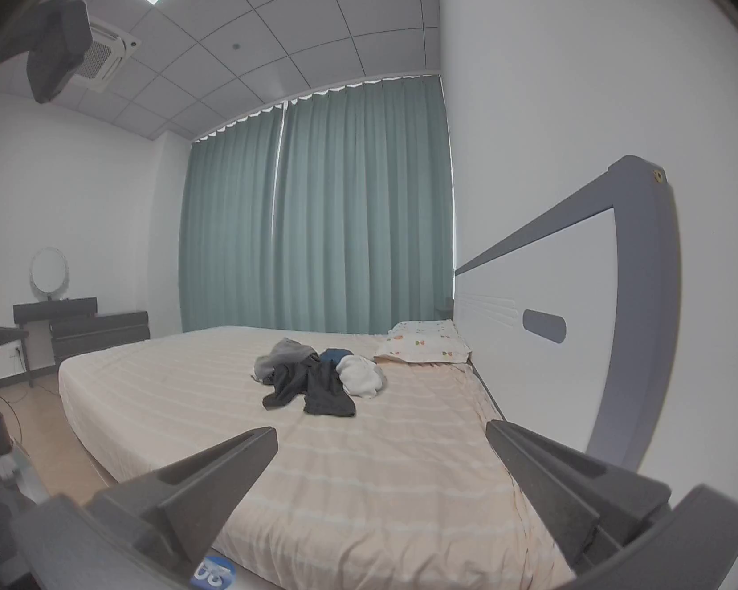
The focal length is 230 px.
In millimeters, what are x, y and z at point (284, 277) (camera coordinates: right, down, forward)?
(-820, -179, 2187)

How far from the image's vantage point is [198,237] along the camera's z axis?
247.2cm

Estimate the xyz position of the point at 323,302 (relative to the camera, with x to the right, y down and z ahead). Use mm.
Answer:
(-415, 63, 2092)

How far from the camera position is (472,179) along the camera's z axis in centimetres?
92.3

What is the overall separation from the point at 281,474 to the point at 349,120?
104.24 inches

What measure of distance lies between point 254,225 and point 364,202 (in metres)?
1.192

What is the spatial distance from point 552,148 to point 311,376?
2.646 ft

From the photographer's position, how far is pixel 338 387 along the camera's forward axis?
0.687 metres

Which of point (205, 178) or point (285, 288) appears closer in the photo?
point (285, 288)

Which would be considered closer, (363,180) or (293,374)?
(293,374)

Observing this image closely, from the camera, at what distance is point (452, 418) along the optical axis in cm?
51.8

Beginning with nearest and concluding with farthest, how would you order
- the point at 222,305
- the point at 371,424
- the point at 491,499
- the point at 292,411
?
the point at 491,499 < the point at 371,424 < the point at 292,411 < the point at 222,305

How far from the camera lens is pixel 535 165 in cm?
32.5

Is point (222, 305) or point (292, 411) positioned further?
point (222, 305)

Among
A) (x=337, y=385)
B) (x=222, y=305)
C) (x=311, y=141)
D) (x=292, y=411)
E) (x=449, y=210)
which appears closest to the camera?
(x=292, y=411)

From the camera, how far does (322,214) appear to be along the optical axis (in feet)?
6.800

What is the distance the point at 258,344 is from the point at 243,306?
1.227 meters

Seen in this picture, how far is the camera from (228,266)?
236.1 centimetres

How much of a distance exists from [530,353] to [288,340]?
0.798 meters

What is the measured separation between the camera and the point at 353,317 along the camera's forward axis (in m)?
2.031

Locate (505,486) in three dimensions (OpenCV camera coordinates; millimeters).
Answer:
(225, 312, 269)

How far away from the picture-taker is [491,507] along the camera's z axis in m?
0.231

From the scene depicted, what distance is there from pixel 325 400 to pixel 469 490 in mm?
428
